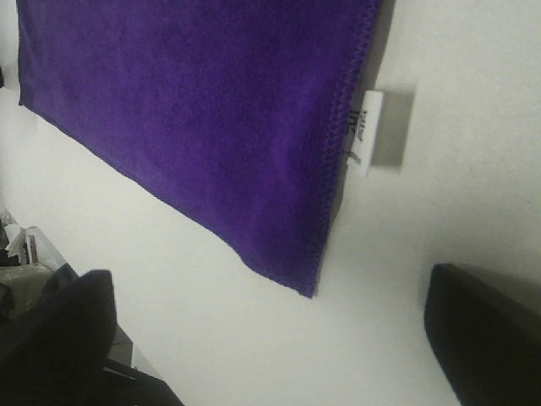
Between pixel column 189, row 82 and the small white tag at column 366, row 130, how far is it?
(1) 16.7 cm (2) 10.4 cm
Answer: 2
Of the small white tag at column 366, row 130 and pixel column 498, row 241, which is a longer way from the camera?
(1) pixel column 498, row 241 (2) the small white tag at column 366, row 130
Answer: 2
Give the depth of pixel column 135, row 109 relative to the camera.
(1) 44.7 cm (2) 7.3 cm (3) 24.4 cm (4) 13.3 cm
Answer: 3
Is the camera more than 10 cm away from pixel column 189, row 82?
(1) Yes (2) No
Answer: 1
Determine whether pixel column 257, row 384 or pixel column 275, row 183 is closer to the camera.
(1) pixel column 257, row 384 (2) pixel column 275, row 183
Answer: 2
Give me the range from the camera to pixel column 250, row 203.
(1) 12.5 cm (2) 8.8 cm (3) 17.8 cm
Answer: 3
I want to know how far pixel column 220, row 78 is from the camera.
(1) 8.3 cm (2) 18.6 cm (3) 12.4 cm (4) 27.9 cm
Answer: 2
